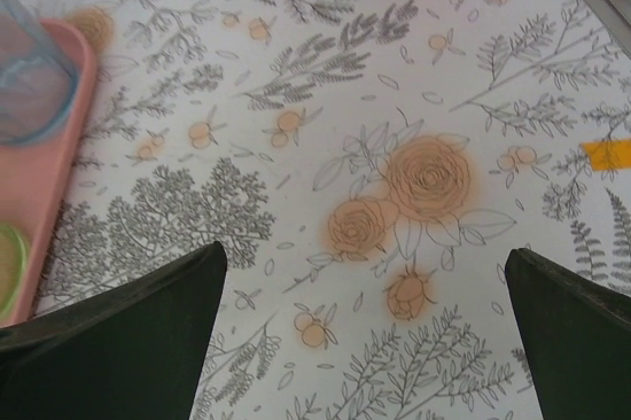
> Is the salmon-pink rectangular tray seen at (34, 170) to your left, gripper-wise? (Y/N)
Y
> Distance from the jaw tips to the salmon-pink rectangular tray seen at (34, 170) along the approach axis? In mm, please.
79 millimetres
